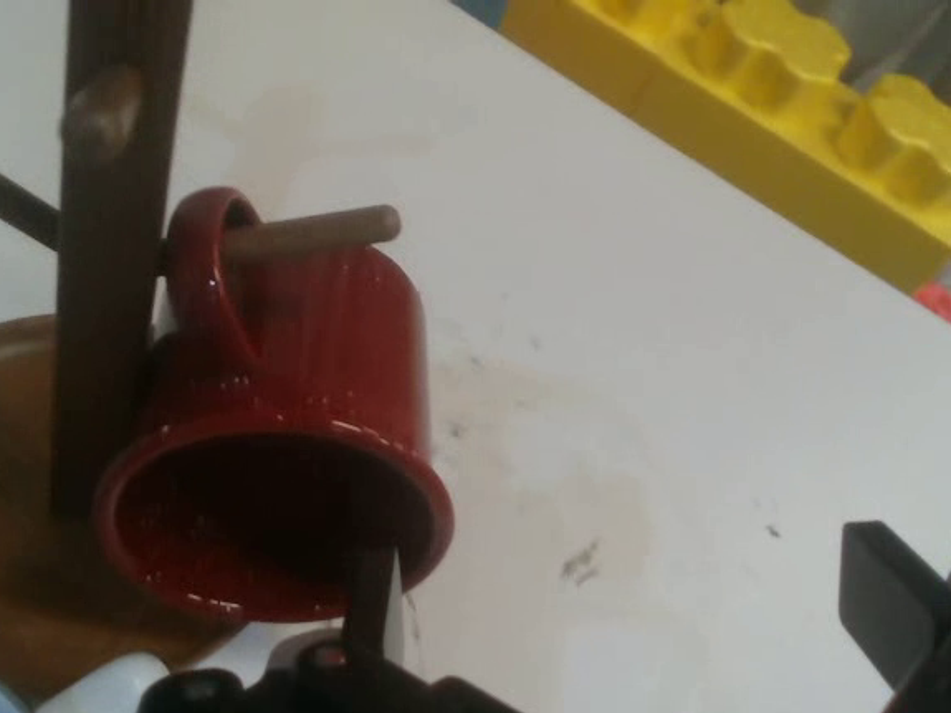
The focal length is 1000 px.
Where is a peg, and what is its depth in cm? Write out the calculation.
Pixel: (318, 232)
Edges: (222, 248), (399, 221)
Apparent span = sqrt((399 - 222)^2 + (248 - 221)^2) = 179 px
Actual span ≈ 4.6 cm
Depth = focal length * actual span / apparent span = 1000 * 4.6 / 179 = 25.7 cm
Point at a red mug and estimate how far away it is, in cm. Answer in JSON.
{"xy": [293, 414], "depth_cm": 25.4}
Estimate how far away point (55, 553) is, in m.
0.339
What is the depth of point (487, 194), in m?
0.551
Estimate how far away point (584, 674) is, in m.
0.391
